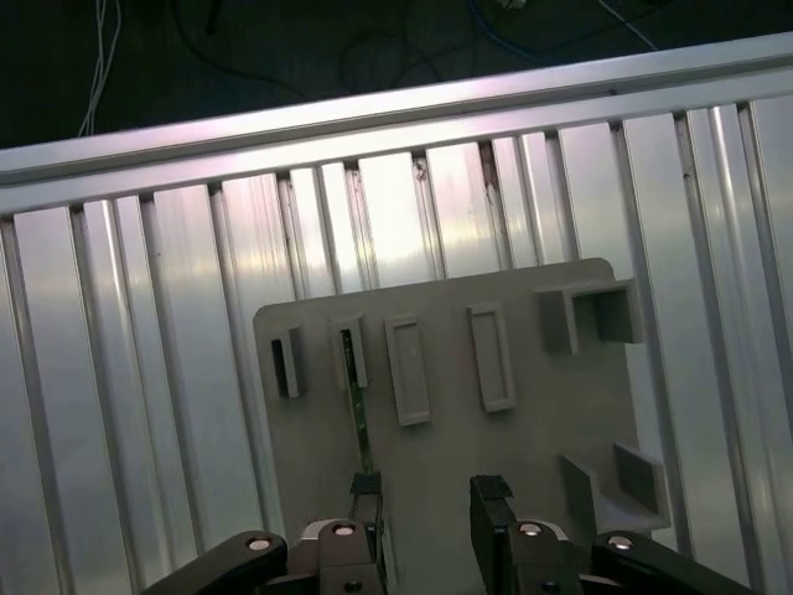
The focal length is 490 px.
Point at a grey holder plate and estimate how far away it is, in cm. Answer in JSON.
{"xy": [493, 374], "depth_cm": 26.9}
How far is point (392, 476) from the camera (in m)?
0.273
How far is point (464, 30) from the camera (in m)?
1.102
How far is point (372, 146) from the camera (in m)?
0.284
